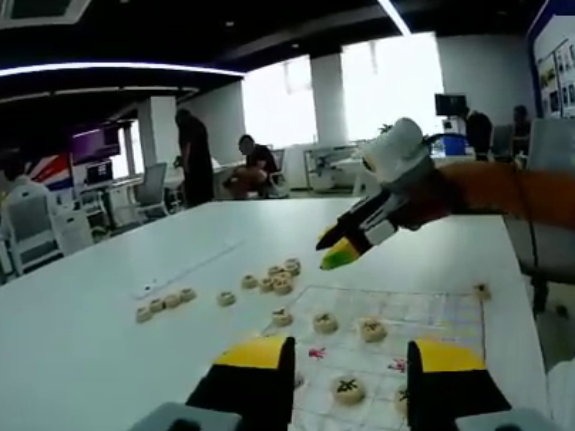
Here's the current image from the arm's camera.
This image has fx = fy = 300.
estimated 3D distance, the chessboard at 413,320 to point 349,238:
12.5 centimetres
distance between point 437,127 and point 191,339:
460.7 centimetres
nearest to cam (the chessboard at 413,320|point 322,17):
The chessboard at 413,320
d(point 565,40, point 115,131):
478.4 centimetres
